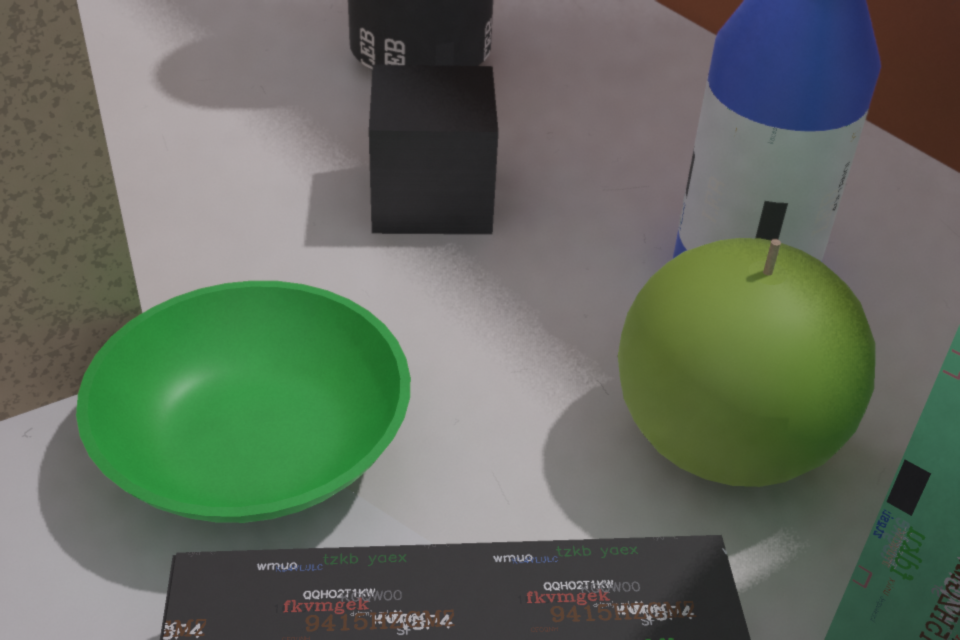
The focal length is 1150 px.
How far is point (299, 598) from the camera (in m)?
0.27
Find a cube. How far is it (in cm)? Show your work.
Location: (432, 149)
Edges: (432, 233), (434, 65)
Apparent size = sqrt((434 - 432)^2 + (233 - 65)^2) = 168 px
Physical size ≈ 6.1 cm
Distance from the camera = focal length * physical size / apparent size = 1150 * 6.1 / 168 = 41.8 cm
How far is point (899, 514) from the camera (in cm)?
25.5
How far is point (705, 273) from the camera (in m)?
0.31
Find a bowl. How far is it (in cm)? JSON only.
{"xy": [243, 400], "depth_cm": 34.7}
